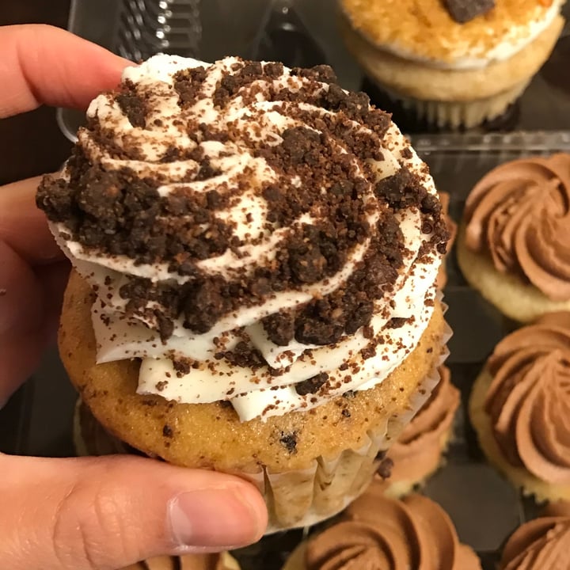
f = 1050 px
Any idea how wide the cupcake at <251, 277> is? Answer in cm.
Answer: The cupcake at <251, 277>: about 6.9 centimeters.
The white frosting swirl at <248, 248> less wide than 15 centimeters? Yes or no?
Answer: yes
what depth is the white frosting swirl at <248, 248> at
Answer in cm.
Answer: The camera is 17.1 centimeters from the white frosting swirl at <248, 248>.
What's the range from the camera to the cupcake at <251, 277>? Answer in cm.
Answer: Depth: 17.1 centimeters.
